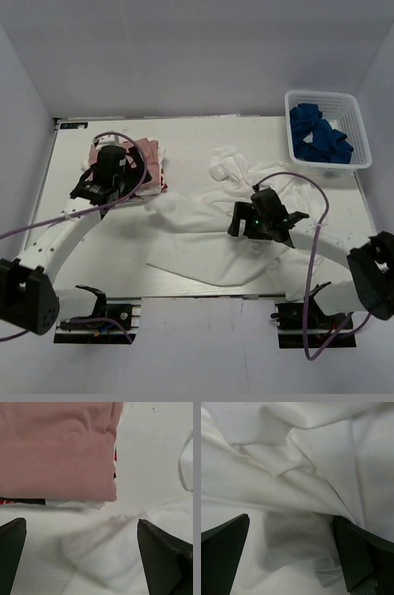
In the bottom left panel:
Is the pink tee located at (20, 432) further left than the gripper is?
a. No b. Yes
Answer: b. Yes
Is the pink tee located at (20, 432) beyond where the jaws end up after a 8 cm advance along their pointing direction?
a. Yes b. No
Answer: a. Yes
